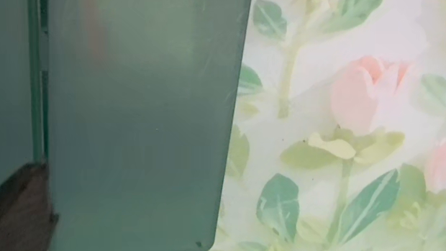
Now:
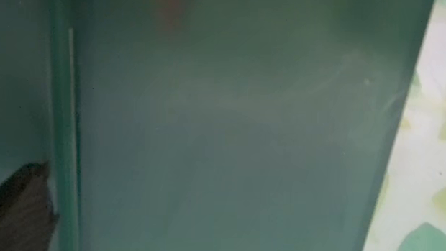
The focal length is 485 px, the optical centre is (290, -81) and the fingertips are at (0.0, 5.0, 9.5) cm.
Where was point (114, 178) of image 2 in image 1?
[68, 156]
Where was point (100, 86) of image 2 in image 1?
[59, 103]
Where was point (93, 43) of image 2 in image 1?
[54, 78]
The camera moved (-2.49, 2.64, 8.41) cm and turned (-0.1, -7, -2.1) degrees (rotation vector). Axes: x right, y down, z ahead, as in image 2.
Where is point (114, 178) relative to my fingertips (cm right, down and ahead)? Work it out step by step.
Same point in image 1: (68, 156)
Lens distortion: small, but non-square pixels can throw off triangulation
Depth ≈ 10.4 cm
Right of the camera ≈ -3.8 cm
Down from the camera ≈ 5.2 cm
Offset = (right, down, depth) - fingertips = (-3.8, 5.2, 10.4) - (0.0, 5.0, 9.5) = (-3.8, 0.2, 0.9) cm
Between the fingers? maybe
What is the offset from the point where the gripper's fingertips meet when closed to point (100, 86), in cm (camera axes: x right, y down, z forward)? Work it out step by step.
Same point in image 1: (59, 103)
Lens distortion: small
Without the rotation = (59, 103) rotated by (0.1, 7, 2.1) degrees = (122, 86)
Shift in x = 122 - 100 = 22 px
Pixels from centre = 122 - 290 = -168 px
Depth = (focal length · move right - pixels from centre · move ahead) / shift = (485 · (-2.49) - (-168) · 8.41) / 22 = (-1207.65 - (-1412.88)) / 22 = 205.23 / 22 = 9.3 cm
Right of the camera ≈ -3.7 cm
Down from the camera ≈ 3.0 cm
Offset = (right, down, depth) - fingertips = (-3.7, 3.0, 9.3) - (0.0, 5.0, 9.5) = (-3.7, -2.0, -0.2) cm
Between the fingers? no
